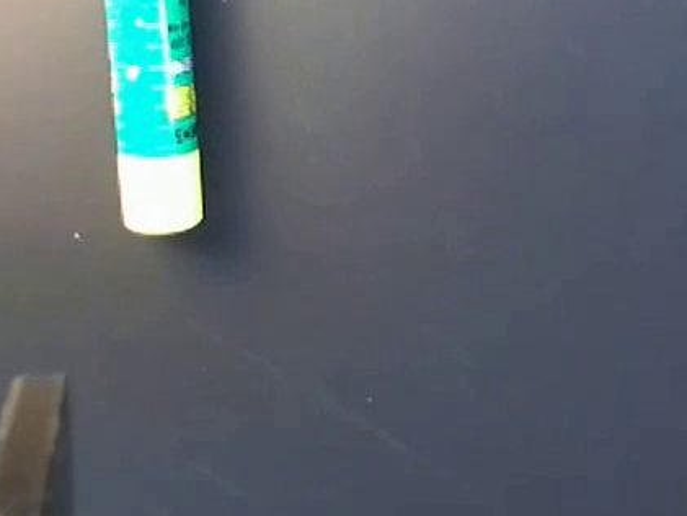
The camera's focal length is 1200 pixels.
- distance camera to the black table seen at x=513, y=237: 489 mm
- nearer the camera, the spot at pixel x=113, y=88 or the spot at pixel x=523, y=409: the spot at pixel x=113, y=88
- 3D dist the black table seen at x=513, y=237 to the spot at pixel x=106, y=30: 180 mm
